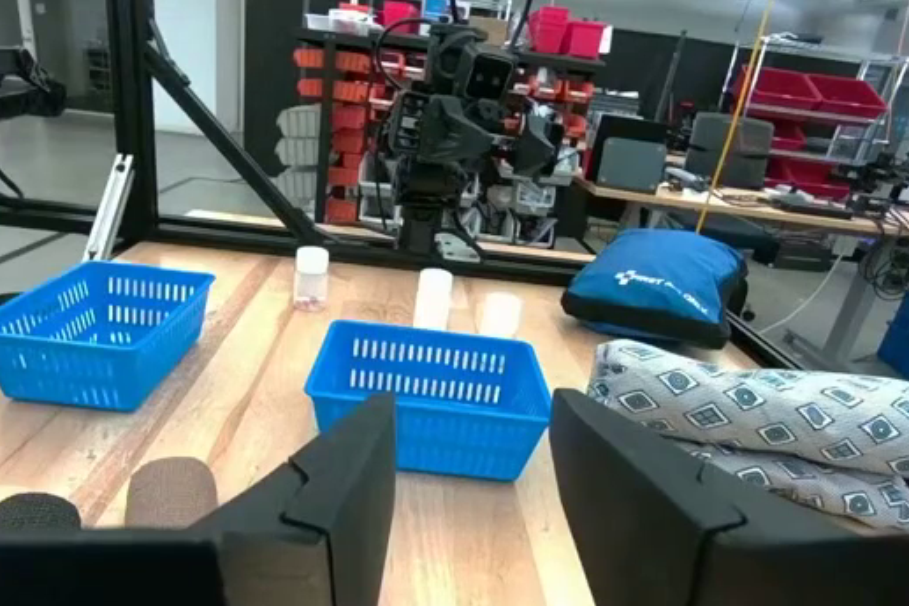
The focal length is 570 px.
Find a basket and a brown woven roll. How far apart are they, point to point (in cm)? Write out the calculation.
Basket: at (466, 382), depth ≈ 43.8 cm
Brown woven roll: at (173, 489), depth ≈ 28.5 cm
Offset across the image ≈ 16.5 cm
Depth offset = 43.8 - 28.5 = 15.3 cm
Straight-line distance = √(offset across the image² + depth offset²) = √(16.5² + 15.3²) = 22.5 cm
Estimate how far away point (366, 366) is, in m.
0.436
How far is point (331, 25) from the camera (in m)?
2.494
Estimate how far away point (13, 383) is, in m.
0.371
